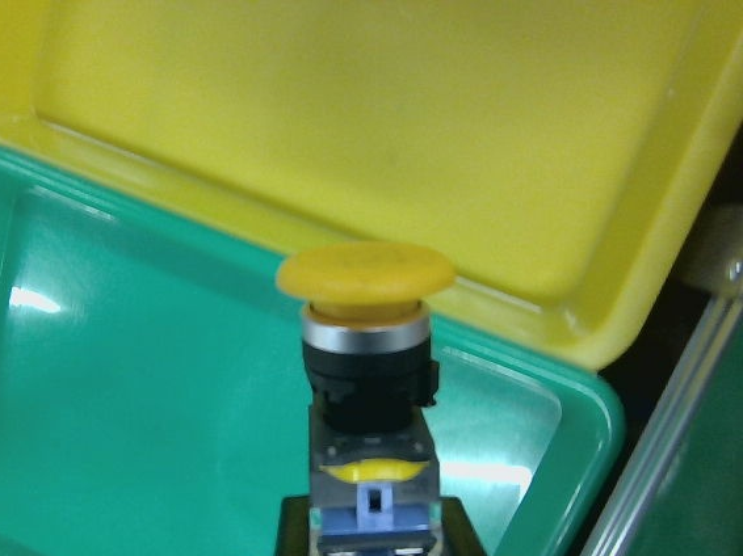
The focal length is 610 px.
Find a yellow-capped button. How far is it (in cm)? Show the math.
Position in the image: (362, 278)
Edges: (277, 280), (452, 280)
Size in pixels = 452 - 277 = 175 px
Real size ≈ 3.8 cm
Depth = focal length × real size / size in pixels = 610 × 3.8 / 175 = 13.2 cm
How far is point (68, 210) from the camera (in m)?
0.311
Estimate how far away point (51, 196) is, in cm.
29.9
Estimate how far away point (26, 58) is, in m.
0.304
